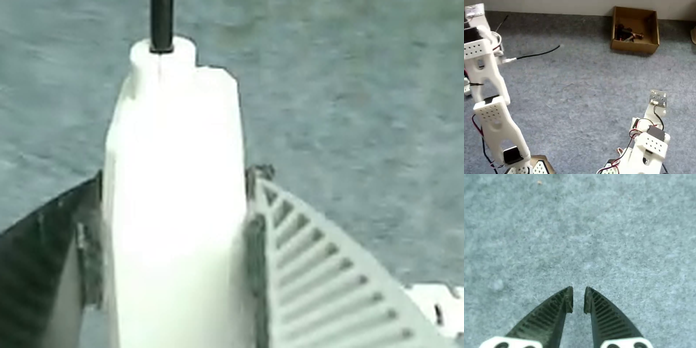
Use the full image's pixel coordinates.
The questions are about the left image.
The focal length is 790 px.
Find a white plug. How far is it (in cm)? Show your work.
Pixel: (175, 239)
Edge pixels: (102, 227), (245, 222)
Span in the image = sqrt((245 - 102)^2 + (227 - 222)^2) = 143 px
True span: about 2.2 cm
Depth = focal length * true span / span in the image = 790 * 2.2 / 143 = 12.2 cm
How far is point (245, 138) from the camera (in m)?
0.223
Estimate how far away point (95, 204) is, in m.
0.126
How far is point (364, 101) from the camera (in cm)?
22.0
